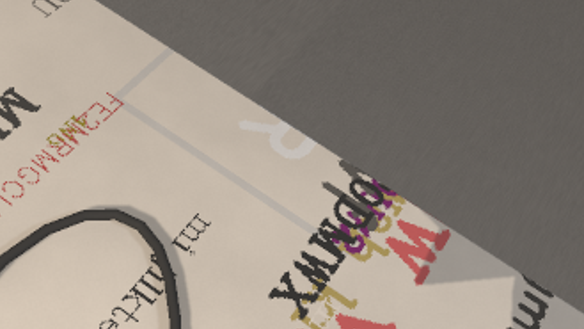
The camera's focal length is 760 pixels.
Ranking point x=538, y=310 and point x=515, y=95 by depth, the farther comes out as point x=515, y=95.
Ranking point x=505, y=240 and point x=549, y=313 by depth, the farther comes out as point x=505, y=240.
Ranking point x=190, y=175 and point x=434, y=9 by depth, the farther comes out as point x=434, y=9.
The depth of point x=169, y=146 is 28.8 cm.
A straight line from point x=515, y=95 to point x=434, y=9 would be 28.7 cm long.
